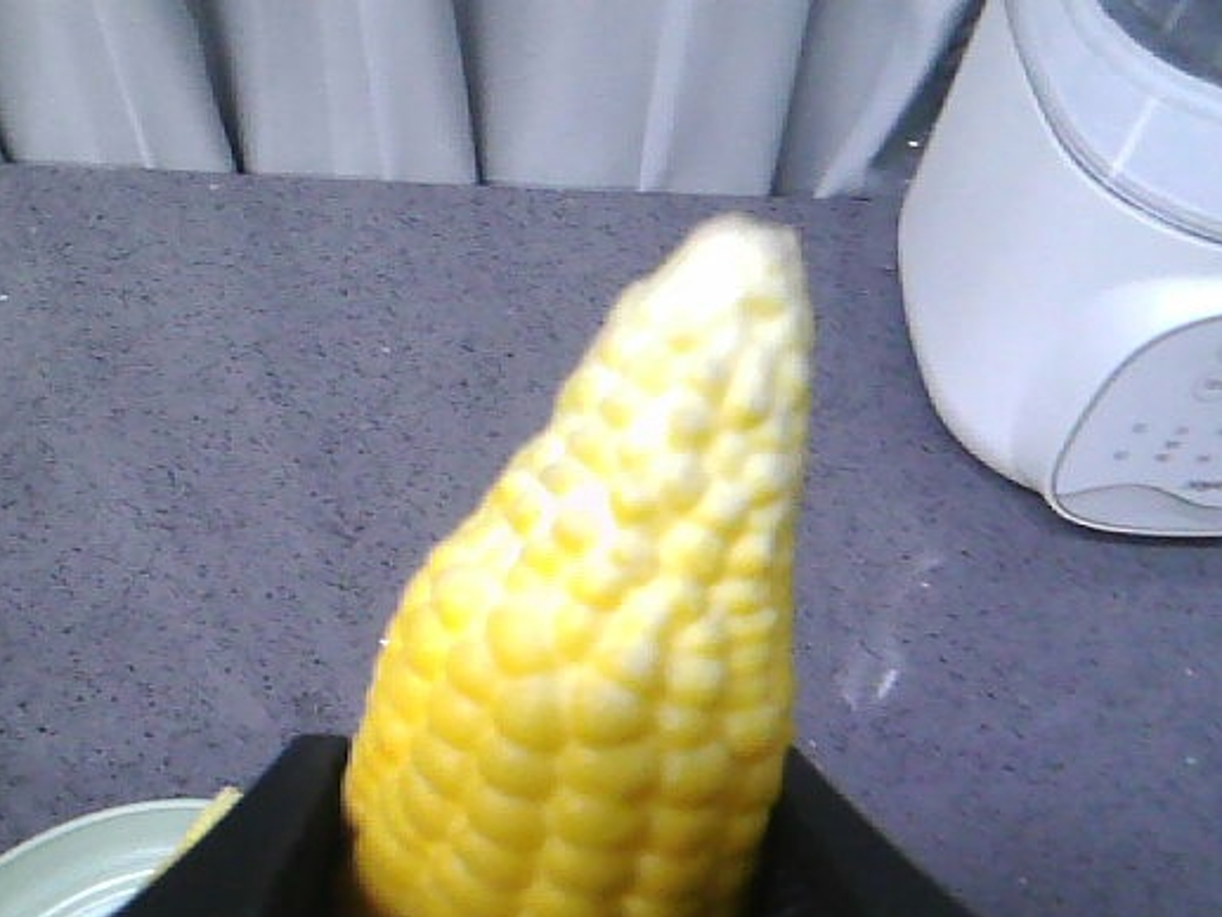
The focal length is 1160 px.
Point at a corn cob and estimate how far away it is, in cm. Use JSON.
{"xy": [570, 745], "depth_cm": 9.1}
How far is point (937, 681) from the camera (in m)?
0.473
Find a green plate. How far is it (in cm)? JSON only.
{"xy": [29, 904], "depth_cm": 41.4}
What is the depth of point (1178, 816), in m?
0.443
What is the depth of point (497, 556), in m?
0.096
